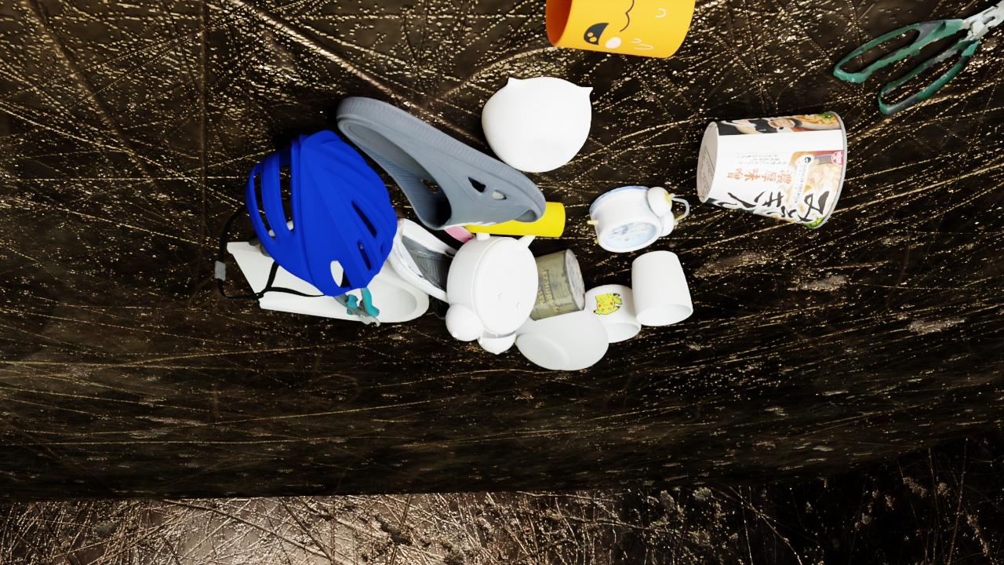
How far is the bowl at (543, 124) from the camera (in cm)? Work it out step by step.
Edge pixels: (481, 121), (591, 121)
Actual size ~ 11.3 cm
Apparent size = 591 - 481 = 110 px
Focal length ~ 720 px
Depth = focal length * actual size / apparent size = 720 * 11.3 / 110 = 74.0 cm
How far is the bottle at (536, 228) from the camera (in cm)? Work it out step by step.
Edge pixels: (463, 226), (564, 226)
Actual size ~ 12.5 cm
Apparent size = 564 - 463 = 101 px
Depth = focal length * actual size / apparent size = 720 * 12.5 / 101 = 89.1 cm
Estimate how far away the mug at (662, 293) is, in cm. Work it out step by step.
Edge pixels: (661, 250), (661, 326)
Actual size ~ 11.3 cm
Apparent size = 326 - 250 = 76 px
Depth = focal length * actual size / apparent size = 720 * 11.3 / 76 = 107.1 cm
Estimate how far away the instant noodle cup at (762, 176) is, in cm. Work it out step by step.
Edge pixels: (697, 168), (846, 168)
Actual size ~ 16.0 cm
Apparent size = 846 - 697 = 149 px
Depth = focal length * actual size / apparent size = 720 * 16.0 / 149 = 77.3 cm
